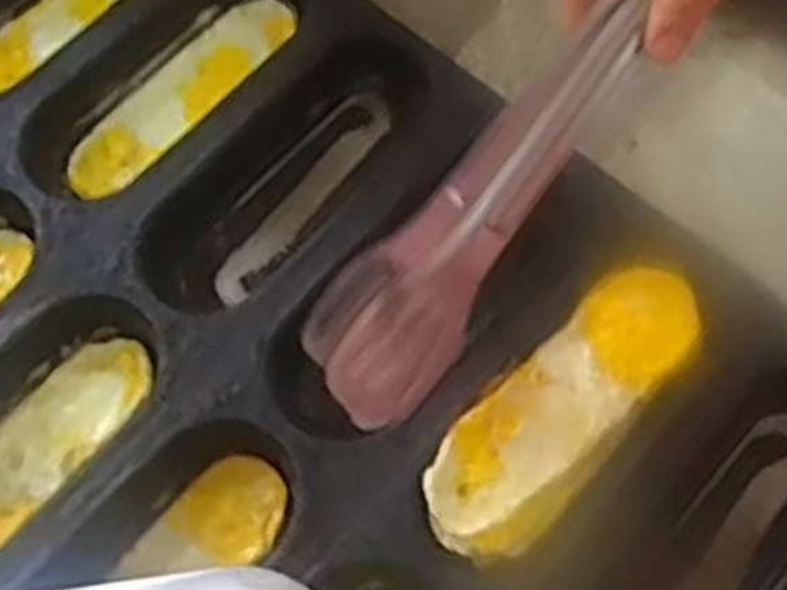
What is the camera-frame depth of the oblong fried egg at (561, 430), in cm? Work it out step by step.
Edge pixels: (672, 271), (443, 548)
True size parallel to the image plane ≈ 17.1 cm
Apparent size = sqrt((672 - 443)^2 + (548 - 271)^2) = 359 px
Focal length ≈ 1060 px
Depth = focal length * true size / apparent size = 1060 * 17.1 / 359 = 50.5 cm
